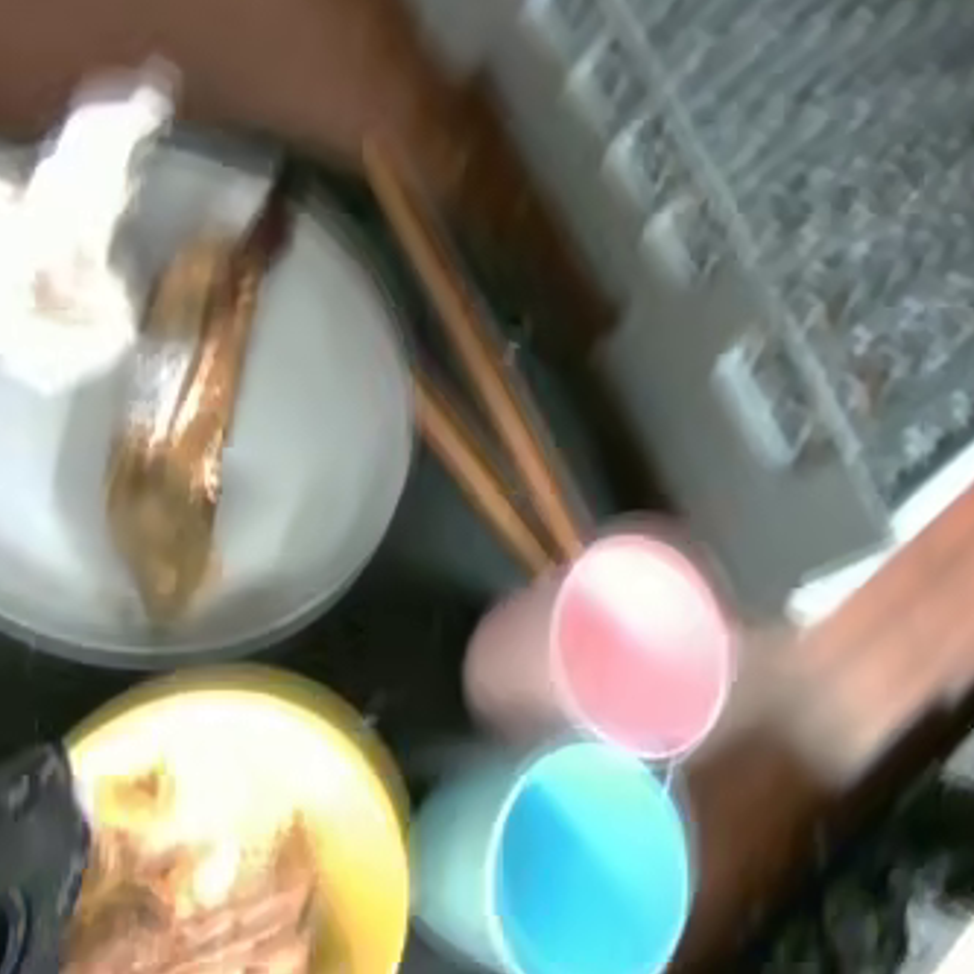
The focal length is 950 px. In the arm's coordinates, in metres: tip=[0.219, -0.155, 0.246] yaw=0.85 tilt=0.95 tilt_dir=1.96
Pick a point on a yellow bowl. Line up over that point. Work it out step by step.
Yellow bowl: at (241, 706)
Spot straight below the gripper: (121, 808)
Error right in the picture ≈ 0.025 m
Error up in the picture ≈ 0.030 m
Picture right, in the arm's axes = (cos(yaw), sin(yaw)) = (cos(0.85), sin(0.85)) = (0.660, 0.751)
Picture up, in the arm's axes = (-sin(yaw), cos(yaw)) = (-0.751, 0.660)
Move = error right · picture right + error up · picture up = 0.025 · (0.660, 0.751) + 0.030 · (-0.751, 0.660) = (-0.006, 0.039) m
Goal = tip + move = (0.219, -0.155) + (-0.006, 0.039) = (0.213, -0.116) m
Distance to move = √((-0.006)² + 0.039²) = 0.039 m
Lined up already (within 0.02 m)? 0.039 ≥ 0.02, so no
